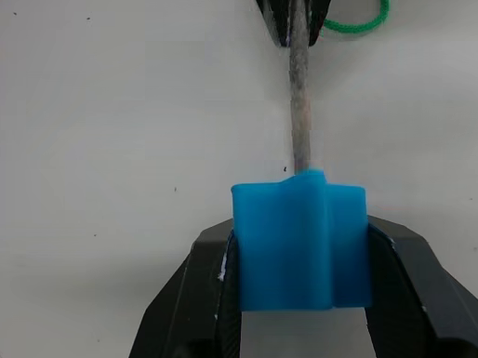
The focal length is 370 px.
narrower than 70 millimetres, the blue block at pixel (299, 227)? Answer: yes
Tell me how far into the scene the blue block at pixel (299, 227) sits, measured from the camera. Answer: roughly 78 millimetres
